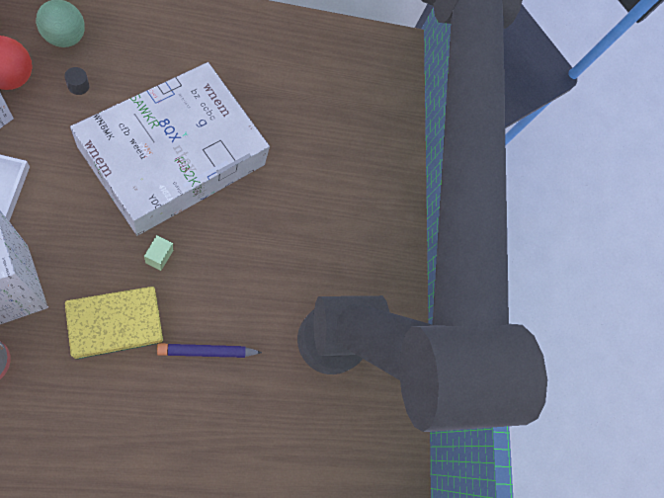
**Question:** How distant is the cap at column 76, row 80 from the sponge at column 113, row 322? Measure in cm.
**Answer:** 36.8 cm.

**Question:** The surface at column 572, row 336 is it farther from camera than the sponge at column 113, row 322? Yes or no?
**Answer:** Yes.

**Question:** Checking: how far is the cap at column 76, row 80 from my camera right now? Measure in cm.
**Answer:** 86.9 cm.

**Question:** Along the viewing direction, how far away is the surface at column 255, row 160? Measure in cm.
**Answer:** 88.1 cm.

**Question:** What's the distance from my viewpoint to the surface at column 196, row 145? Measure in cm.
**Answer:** 84.1 cm.

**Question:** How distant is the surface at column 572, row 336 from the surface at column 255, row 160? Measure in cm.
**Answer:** 139.1 cm.

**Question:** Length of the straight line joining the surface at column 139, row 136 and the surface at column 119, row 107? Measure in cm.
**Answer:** 5.4 cm.

